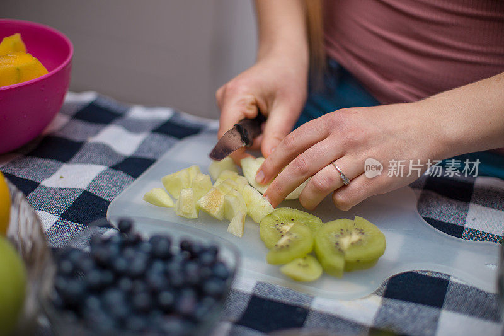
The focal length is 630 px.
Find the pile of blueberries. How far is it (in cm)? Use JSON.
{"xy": [141, 283], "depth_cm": 36.7}
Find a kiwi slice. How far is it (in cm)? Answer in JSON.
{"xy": [348, 245], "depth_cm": 45.2}
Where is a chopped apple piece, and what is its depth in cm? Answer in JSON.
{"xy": [252, 172], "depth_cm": 53.6}
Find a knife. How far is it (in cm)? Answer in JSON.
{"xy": [237, 137], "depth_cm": 53.6}
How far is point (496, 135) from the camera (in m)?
0.489
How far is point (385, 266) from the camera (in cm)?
45.8
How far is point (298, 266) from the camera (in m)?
0.441
